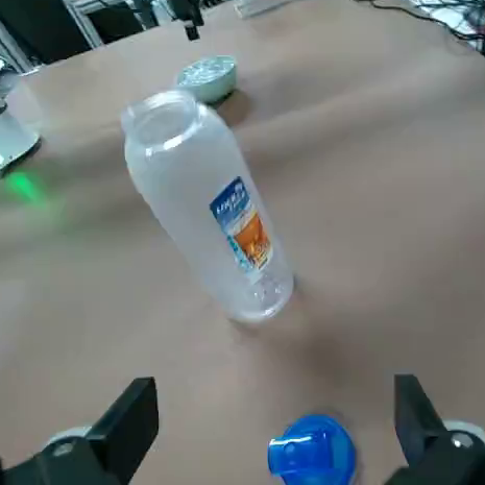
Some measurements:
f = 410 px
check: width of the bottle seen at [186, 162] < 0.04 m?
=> nope
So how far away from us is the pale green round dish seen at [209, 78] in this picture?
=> approximately 0.794 m
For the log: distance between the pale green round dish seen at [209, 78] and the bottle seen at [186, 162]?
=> approximately 0.568 m
